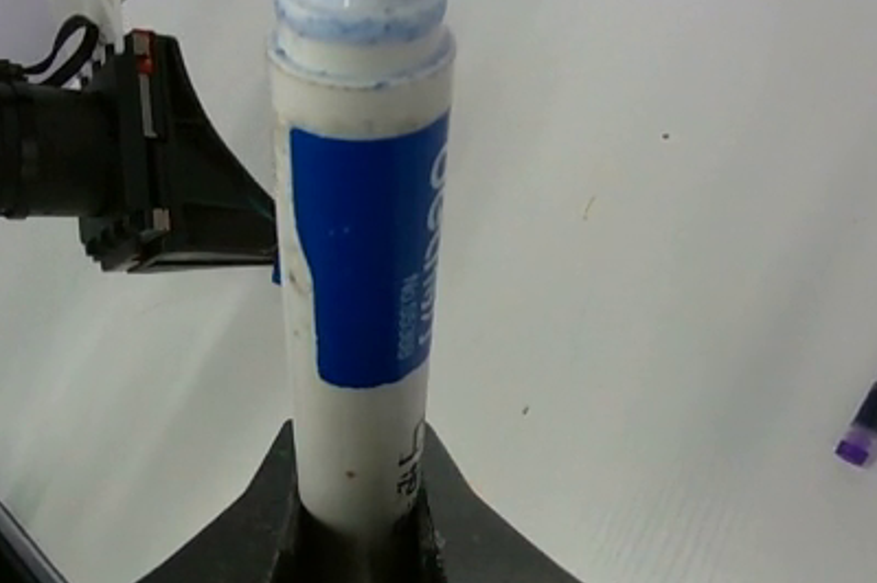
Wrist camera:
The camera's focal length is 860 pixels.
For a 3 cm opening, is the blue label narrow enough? Yes
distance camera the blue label Around 6.9 cm
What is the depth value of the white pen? Around 6.1 cm
